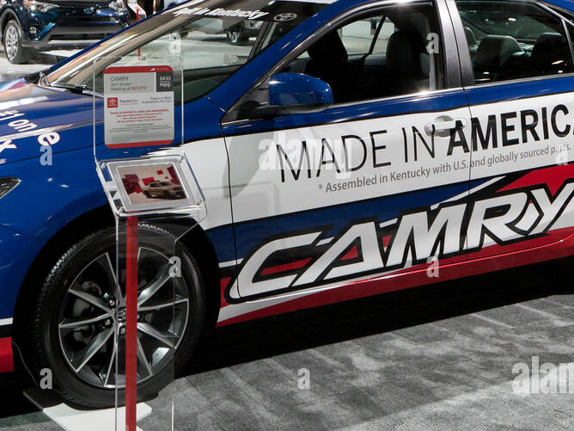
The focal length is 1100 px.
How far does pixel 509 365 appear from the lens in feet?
15.7

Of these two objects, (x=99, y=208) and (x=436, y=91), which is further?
(x=436, y=91)

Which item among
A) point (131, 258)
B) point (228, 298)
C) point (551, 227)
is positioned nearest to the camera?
point (131, 258)

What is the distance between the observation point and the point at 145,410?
164 inches

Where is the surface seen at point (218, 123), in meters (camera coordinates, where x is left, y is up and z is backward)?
(0.27, 0.36, -4.30)

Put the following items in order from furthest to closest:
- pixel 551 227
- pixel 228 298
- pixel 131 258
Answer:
pixel 551 227
pixel 228 298
pixel 131 258

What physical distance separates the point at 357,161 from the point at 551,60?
4.63ft

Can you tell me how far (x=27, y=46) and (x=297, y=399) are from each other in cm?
1407

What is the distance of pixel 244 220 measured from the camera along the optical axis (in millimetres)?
4336

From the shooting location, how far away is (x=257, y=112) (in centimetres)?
437

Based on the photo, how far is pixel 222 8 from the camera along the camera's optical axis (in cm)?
525

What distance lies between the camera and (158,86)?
3663 millimetres

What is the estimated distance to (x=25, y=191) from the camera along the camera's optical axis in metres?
3.89

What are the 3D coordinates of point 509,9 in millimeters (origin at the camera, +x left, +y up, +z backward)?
(-1100, 1021, -5419)

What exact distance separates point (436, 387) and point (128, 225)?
1.53 meters

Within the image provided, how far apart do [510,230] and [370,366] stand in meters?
1.01

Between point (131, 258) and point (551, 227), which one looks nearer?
point (131, 258)

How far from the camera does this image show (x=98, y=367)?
4.23m

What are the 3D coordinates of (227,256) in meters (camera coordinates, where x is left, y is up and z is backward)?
(0.23, -0.16, -4.33)

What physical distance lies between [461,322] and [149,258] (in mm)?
1851

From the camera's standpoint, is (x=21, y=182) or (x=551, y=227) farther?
(x=551, y=227)

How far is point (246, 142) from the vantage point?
4.34 m

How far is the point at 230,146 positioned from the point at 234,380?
988 millimetres
